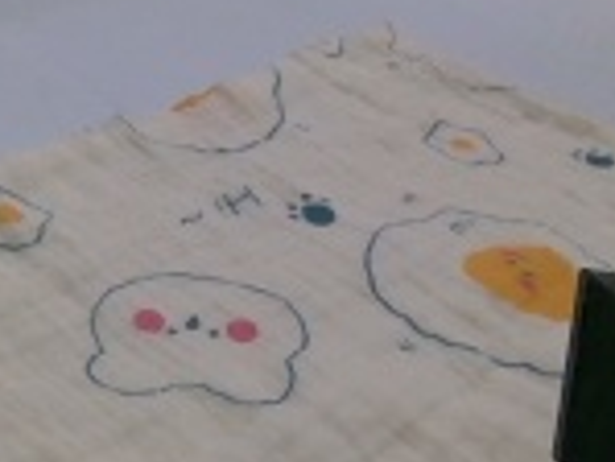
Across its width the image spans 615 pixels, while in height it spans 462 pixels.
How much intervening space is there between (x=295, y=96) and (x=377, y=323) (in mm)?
130

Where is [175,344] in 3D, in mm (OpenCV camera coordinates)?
(-33, 28, 222)

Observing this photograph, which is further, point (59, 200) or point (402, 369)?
point (59, 200)

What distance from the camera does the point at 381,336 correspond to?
24.2cm

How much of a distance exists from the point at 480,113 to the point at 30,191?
185mm

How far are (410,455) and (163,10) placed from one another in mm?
255

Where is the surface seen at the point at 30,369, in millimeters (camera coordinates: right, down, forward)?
(-65, 33, 204)

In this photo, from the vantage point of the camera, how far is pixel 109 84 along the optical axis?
0.33 metres

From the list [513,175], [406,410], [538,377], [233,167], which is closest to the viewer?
[406,410]

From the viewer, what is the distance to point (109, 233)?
255 millimetres

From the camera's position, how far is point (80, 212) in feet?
0.85

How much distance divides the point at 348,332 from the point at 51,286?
0.08 meters

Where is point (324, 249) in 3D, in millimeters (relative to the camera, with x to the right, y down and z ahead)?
(4, 6, 269)

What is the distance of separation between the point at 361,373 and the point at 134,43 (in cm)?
19.4

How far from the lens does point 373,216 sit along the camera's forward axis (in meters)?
0.29

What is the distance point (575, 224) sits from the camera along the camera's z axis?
1.014 feet

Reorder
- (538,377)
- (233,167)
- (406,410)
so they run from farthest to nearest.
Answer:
(233,167) > (538,377) > (406,410)

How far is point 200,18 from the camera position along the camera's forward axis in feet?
1.29

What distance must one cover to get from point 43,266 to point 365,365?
8.9 centimetres

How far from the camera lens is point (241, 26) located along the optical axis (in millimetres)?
394

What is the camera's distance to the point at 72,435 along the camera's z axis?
0.625 feet

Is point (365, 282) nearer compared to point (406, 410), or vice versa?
point (406, 410)

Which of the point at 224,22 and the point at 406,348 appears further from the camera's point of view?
the point at 224,22
